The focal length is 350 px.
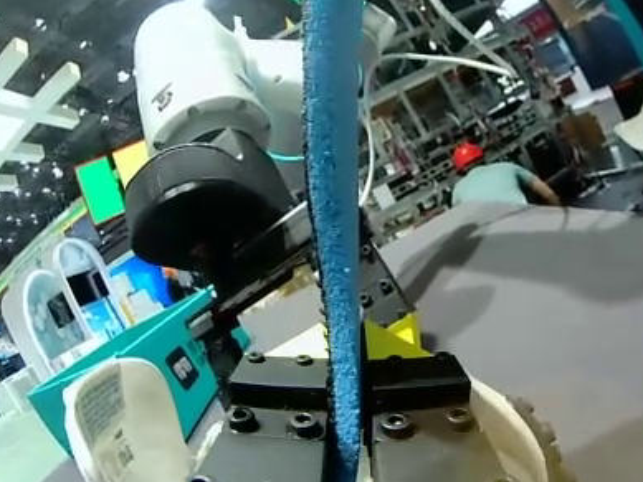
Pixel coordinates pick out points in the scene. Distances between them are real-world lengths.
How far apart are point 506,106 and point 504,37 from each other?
55.3cm

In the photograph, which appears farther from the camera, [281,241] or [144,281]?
[144,281]

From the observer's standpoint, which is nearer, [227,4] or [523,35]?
[523,35]

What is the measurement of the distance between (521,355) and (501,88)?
268.8 centimetres

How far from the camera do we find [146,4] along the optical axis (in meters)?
3.990

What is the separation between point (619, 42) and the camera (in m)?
2.540

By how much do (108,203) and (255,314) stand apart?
6.701 meters

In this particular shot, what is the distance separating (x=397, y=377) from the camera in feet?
0.257

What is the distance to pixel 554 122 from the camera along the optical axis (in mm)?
2170

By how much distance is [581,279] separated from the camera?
0.266m

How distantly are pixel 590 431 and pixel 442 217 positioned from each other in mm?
796

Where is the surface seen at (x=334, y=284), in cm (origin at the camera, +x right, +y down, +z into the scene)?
(0.2, 0.8, 6.6)

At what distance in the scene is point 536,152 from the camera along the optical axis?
89.34 inches

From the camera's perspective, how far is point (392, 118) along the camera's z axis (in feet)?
7.406

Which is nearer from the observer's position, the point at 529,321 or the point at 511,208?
the point at 529,321

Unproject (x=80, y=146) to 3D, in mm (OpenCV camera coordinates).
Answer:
(-5090, -1728, 5816)

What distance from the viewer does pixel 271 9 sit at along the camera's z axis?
5.233 m

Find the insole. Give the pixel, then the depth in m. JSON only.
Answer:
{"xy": [334, 50], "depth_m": 0.050}
